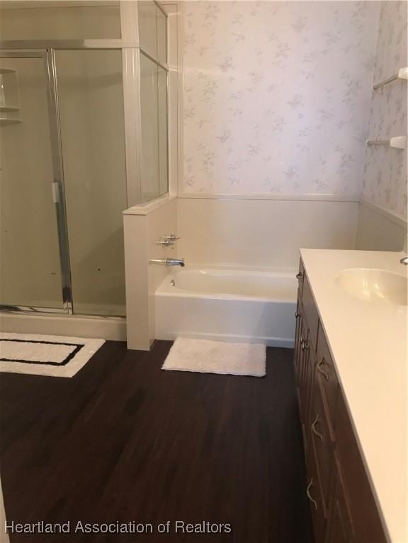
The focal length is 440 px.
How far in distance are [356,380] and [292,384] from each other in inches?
62.0

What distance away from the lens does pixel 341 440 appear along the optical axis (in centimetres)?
105

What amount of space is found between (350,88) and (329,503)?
2.95 m

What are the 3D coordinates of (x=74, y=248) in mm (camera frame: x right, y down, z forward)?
(-1014, -180, 3398)

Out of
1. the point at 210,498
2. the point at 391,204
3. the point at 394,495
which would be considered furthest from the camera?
the point at 391,204

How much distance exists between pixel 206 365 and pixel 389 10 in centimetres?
260

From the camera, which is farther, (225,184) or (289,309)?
(225,184)

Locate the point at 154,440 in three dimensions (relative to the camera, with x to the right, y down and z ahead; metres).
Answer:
(-0.23, 0.79, 2.03)

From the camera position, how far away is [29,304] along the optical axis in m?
3.37

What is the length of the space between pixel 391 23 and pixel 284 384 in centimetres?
239

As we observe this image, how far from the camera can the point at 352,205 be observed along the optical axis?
3441 mm

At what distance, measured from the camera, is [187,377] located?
2.58 metres

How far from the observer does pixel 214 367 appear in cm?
267

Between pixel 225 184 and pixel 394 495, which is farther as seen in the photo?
pixel 225 184

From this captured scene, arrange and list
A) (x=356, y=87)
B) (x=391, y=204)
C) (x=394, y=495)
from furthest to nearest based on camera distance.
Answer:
1. (x=356, y=87)
2. (x=391, y=204)
3. (x=394, y=495)

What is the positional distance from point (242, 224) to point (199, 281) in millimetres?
599

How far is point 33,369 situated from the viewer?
264 cm

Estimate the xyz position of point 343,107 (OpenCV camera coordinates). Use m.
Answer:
(1.04, -1.23, 3.26)

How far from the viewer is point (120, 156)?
3.30m

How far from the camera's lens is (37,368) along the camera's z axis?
2.65m

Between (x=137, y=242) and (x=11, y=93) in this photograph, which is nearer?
(x=137, y=242)

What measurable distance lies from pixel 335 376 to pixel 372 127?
2588mm

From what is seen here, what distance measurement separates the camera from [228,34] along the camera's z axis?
10.6 ft
